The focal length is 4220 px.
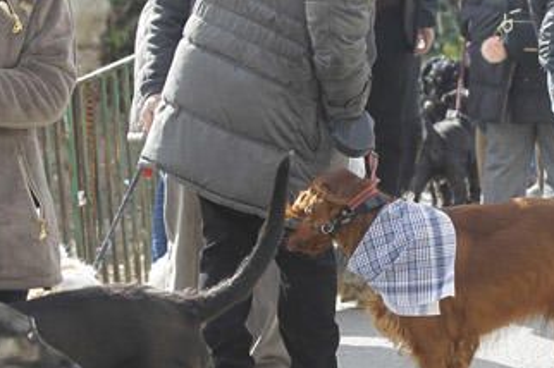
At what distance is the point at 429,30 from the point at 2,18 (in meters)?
5.07

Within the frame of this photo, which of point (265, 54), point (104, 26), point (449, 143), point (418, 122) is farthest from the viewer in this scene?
point (104, 26)

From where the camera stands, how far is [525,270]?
43.5ft

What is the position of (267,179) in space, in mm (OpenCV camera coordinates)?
(-29, -13, 13158)

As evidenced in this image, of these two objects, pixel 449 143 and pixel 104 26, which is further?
pixel 104 26

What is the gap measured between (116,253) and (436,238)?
5.72m

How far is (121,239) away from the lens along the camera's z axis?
18.6 m

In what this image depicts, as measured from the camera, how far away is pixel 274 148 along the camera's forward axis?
1324 centimetres

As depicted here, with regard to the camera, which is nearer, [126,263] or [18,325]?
[18,325]

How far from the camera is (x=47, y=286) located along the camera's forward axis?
1168cm

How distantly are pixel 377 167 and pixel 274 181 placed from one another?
3006mm

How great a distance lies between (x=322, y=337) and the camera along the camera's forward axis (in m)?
13.9

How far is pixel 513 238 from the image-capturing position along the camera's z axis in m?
13.3

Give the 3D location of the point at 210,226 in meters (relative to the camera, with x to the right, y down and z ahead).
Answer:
(-0.21, 0.14, 13.62)

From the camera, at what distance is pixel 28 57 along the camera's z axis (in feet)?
37.3

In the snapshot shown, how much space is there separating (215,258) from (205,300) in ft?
7.80

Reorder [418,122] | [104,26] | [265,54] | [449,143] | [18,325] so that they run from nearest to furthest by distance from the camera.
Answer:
[18,325] < [265,54] < [418,122] < [449,143] < [104,26]

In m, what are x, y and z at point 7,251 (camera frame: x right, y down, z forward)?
(-0.72, 0.18, 11.35)

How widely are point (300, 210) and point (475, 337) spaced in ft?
2.50

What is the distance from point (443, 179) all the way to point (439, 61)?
53.6 inches

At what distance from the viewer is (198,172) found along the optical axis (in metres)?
13.2

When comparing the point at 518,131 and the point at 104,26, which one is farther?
the point at 104,26

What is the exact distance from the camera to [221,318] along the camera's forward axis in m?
13.6
